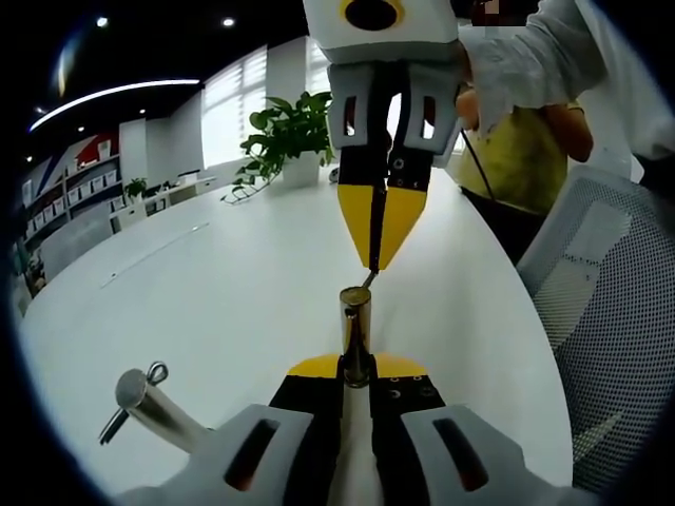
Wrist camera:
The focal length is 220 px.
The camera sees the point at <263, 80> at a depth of 84.8 inches.
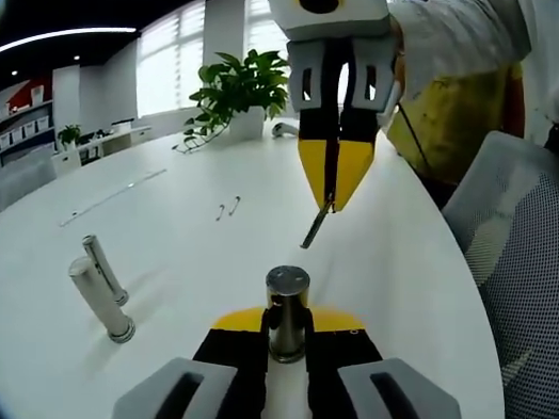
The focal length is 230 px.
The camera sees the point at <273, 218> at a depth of 11.0 inches.
